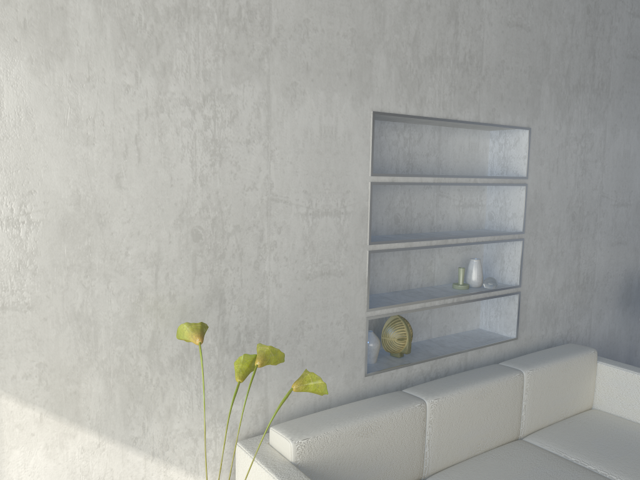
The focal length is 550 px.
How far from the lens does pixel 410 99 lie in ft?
6.83

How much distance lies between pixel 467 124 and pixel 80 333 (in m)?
1.71

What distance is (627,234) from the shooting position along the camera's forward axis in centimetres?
312

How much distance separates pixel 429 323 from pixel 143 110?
1.63 metres

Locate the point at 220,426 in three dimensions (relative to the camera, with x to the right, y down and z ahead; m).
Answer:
(-0.32, 0.59, 1.77)

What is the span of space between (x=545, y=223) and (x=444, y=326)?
0.69m

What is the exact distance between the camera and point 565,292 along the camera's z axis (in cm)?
282

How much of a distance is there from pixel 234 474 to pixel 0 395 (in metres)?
0.77

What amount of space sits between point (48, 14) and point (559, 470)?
7.21ft

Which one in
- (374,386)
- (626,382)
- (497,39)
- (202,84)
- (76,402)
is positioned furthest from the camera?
(626,382)

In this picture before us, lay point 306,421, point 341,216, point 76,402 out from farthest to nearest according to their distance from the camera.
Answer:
point 341,216
point 306,421
point 76,402

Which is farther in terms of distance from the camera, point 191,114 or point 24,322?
point 191,114

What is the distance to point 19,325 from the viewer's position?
55.4 inches

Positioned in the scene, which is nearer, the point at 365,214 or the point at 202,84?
the point at 202,84

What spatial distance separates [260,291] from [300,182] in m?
0.38

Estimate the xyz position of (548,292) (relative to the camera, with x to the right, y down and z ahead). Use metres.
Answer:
(1.13, 0.26, 2.73)

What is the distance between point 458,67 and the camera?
2208 millimetres

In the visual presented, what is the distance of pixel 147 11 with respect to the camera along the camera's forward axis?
150 centimetres

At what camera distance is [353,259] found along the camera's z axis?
78.9 inches

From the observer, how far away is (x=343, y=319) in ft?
6.59

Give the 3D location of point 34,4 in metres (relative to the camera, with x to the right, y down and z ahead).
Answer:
(-0.69, -0.57, 1.35)

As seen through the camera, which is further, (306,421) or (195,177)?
(306,421)

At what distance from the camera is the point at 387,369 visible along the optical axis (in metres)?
2.16
